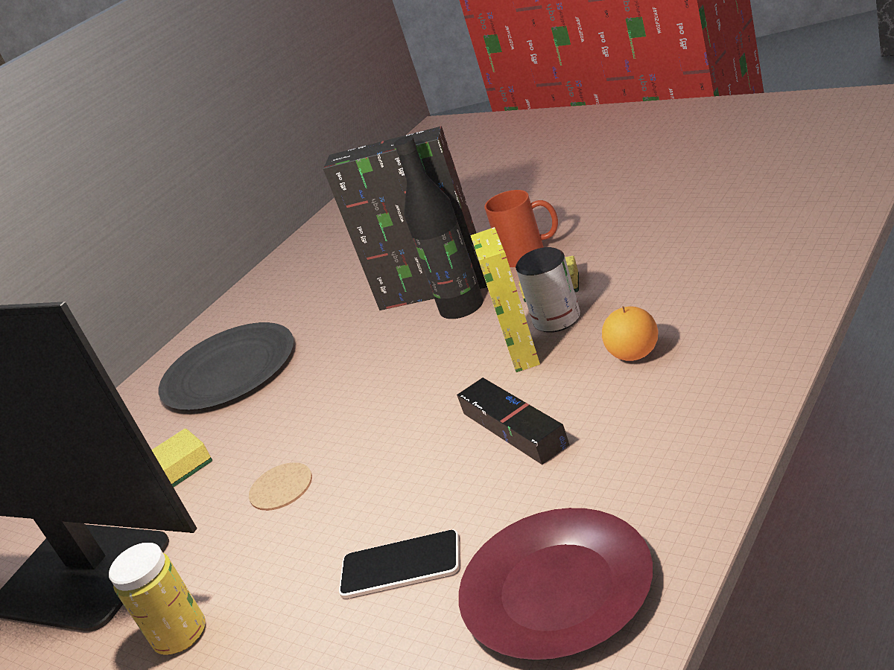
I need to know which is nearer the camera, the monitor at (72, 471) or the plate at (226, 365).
monitor
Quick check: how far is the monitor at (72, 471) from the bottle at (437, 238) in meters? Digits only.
0.64
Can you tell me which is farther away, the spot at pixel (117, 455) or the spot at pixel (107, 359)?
spot at pixel (107, 359)
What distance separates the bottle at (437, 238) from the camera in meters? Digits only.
1.61
